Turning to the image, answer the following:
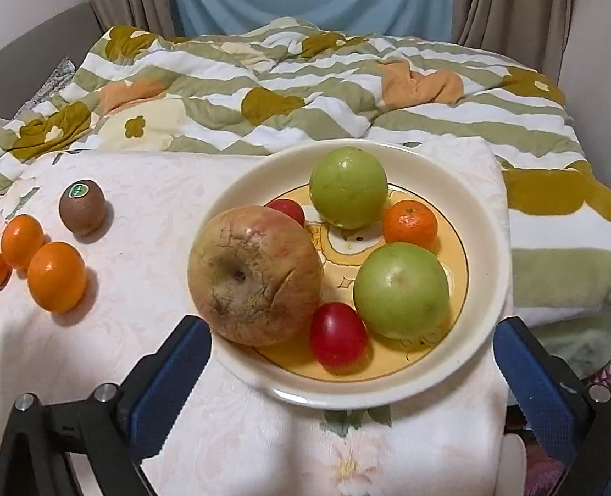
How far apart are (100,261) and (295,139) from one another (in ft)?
1.267

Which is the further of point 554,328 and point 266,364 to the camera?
point 554,328

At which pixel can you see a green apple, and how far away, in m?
(400, 280), 0.155 m

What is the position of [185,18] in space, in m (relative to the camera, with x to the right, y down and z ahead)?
(-0.648, -1.121, 1.334)

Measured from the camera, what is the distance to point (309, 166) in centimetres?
26.4

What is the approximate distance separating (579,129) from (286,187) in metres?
1.014

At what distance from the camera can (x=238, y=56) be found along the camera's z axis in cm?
90.2

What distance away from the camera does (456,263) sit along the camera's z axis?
0.204m

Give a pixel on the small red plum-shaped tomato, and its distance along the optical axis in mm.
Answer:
(337,334), 163 mm

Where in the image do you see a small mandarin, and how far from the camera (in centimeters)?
[409, 224], 20.0 centimeters

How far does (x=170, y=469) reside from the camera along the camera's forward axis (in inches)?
6.05

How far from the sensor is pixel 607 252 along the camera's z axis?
28.9 cm

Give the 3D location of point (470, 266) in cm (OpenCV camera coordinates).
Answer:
(10.5, 1.3, 19.8)

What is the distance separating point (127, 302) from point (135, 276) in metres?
0.024

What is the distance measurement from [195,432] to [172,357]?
114mm

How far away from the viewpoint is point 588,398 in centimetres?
5.3

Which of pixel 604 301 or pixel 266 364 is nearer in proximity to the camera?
pixel 266 364

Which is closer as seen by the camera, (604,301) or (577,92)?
(604,301)

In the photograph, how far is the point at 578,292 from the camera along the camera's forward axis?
308 millimetres

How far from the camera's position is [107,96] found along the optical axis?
841 millimetres
